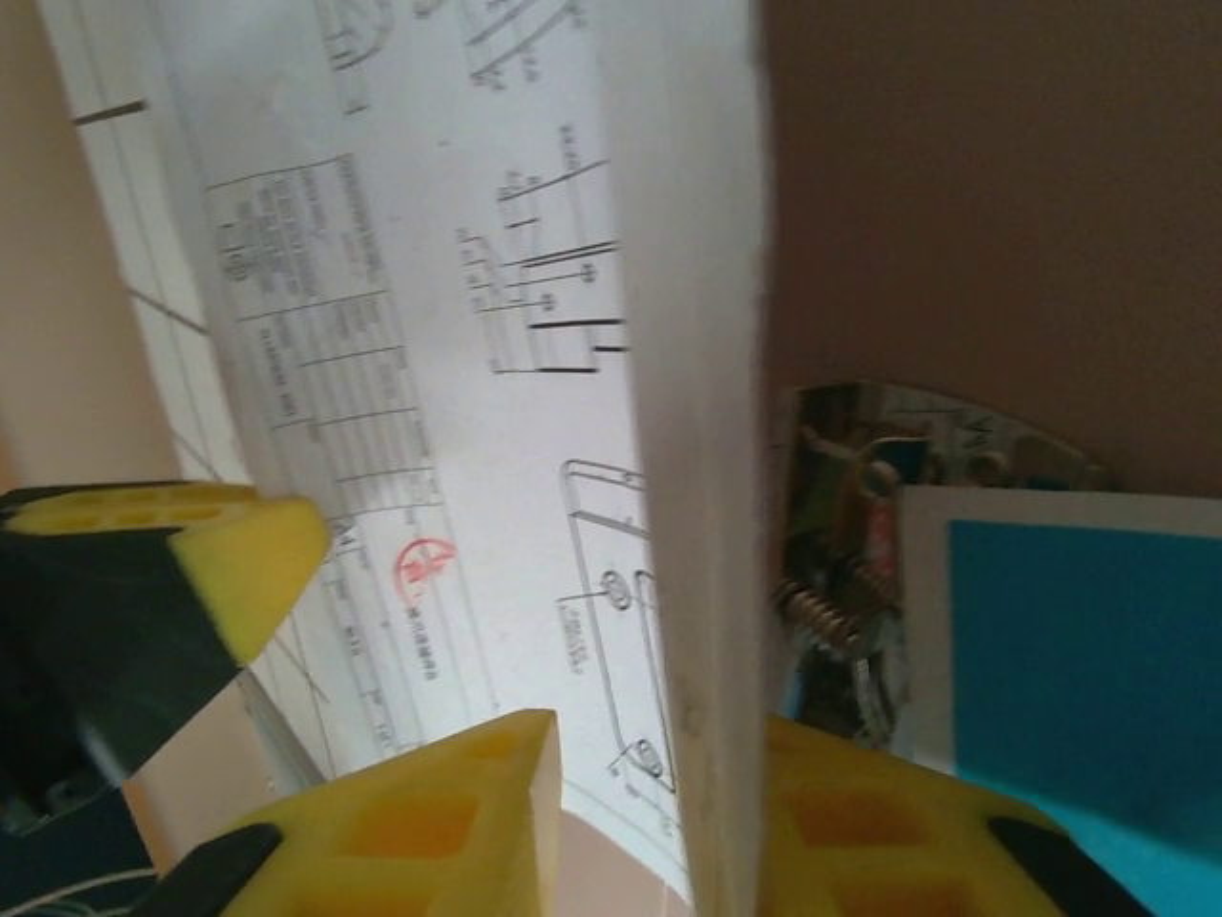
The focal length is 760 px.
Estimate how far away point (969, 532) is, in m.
0.087
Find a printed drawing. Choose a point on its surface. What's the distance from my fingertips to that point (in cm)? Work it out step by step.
Where the fingertips would meet: at (627, 745), depth ≈ 9.3 cm
Printed drawing: at (541, 285), depth ≈ 13.2 cm
Forward = object depth − fingertip depth = 13.2 − 9.3 = 3.9 cm
Right of the fingertips ≈ -1.4 cm
Down from the fingertips ≈ -6.6 cm
Total distance = √(forward² + right² + down²) = √(3.9² + (-1.4)² + (-6.6)²) = 7.8 cm
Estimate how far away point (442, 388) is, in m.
0.167
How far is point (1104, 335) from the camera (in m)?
0.073
